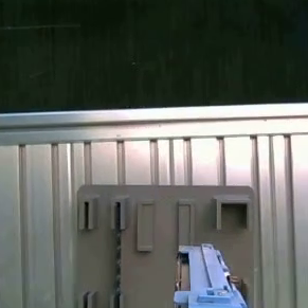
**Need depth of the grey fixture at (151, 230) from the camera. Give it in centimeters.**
That's 48.1 cm.

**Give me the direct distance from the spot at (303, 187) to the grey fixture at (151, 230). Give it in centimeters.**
roughly 18.6 cm

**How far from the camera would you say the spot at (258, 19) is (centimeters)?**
Approximately 131.4 cm.

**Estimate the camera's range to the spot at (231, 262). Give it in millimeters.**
478 mm.

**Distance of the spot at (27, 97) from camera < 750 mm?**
no

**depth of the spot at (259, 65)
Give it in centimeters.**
Depth: 130.4 cm.

